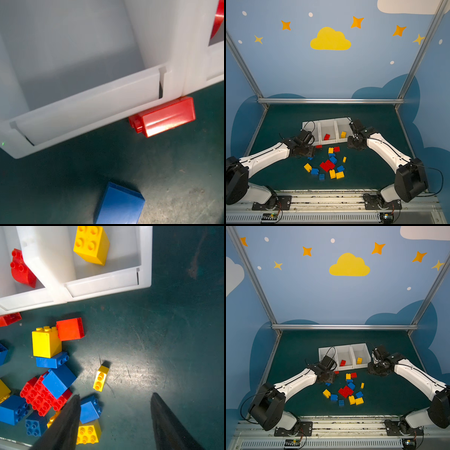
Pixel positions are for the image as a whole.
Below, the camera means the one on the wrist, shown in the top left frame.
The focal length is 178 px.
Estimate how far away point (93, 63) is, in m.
0.14
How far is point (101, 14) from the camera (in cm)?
14.3
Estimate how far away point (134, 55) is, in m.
0.15
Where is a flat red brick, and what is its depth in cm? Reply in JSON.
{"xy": [164, 116], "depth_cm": 12.3}
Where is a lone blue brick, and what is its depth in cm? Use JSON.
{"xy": [118, 213], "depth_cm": 14.1}
